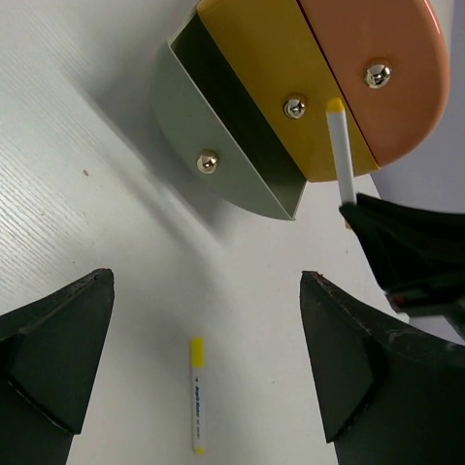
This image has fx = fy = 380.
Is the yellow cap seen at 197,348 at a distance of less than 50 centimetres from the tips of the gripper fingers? Yes.
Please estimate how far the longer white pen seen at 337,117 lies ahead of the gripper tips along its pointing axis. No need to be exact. Approximately 15 centimetres.
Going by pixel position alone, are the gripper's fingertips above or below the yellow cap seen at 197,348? Above.
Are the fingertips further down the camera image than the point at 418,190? Yes.
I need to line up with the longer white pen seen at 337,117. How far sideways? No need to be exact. Right by 9 centimetres.
